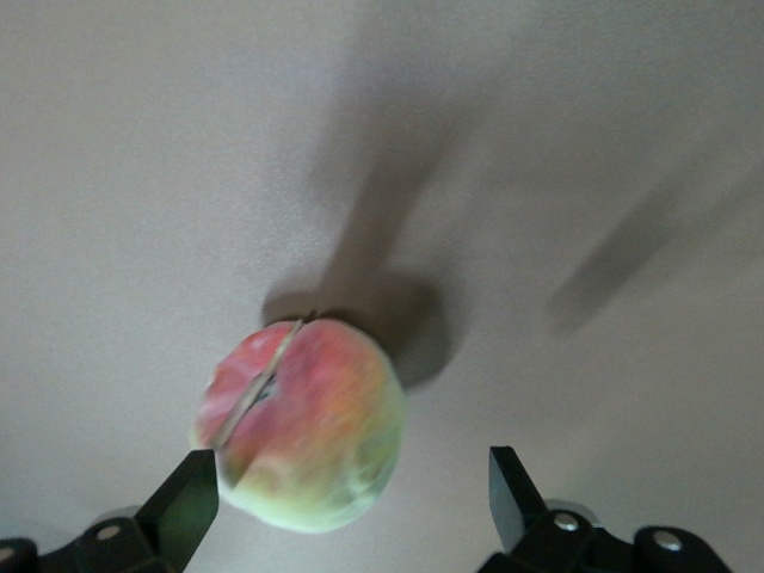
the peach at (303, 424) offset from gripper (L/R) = Left by 1.5 centimeters
